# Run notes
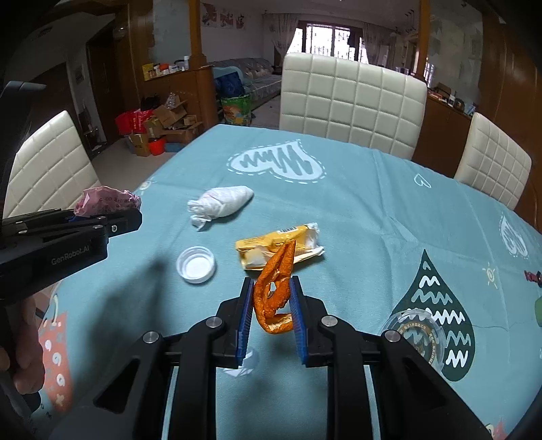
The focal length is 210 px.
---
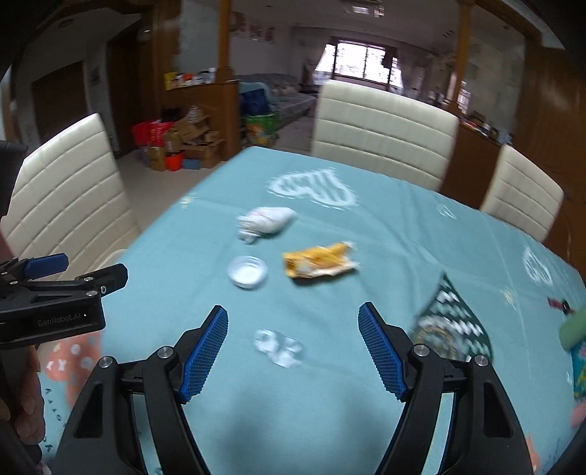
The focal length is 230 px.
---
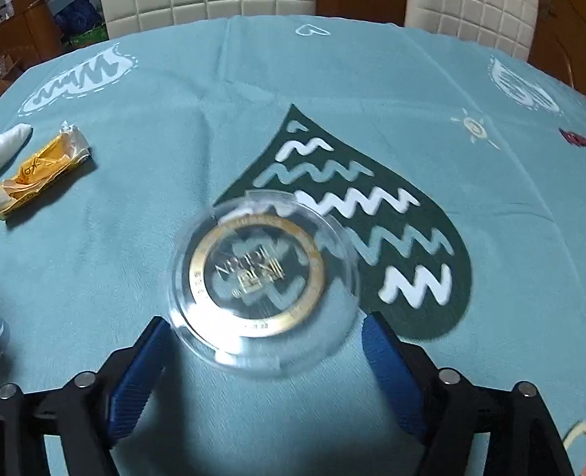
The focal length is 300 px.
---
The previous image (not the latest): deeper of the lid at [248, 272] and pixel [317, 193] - pixel [317, 193]
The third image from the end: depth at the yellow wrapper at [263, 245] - 20.5 cm
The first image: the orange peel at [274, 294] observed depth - 11.2 cm
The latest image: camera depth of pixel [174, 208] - 15.4 cm
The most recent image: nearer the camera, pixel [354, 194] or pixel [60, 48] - pixel [354, 194]
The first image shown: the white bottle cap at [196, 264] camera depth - 21.2 cm
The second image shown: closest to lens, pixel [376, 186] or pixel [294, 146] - pixel [376, 186]
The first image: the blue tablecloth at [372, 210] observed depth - 27.2 cm
